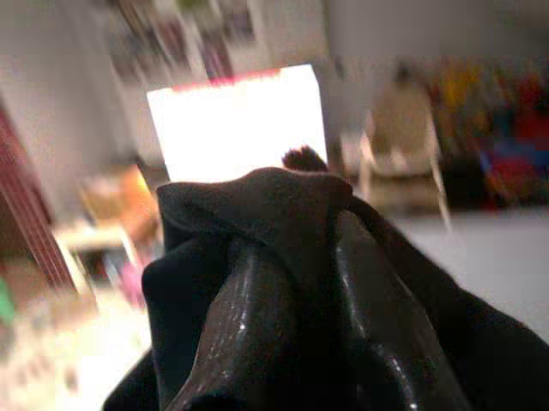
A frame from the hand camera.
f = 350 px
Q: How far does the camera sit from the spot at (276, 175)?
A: Its depth is about 8.7cm.
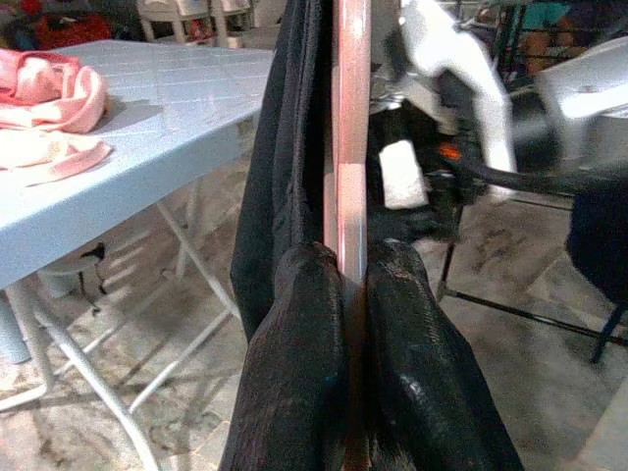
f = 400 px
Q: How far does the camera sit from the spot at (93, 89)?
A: Its depth is about 39.6cm.
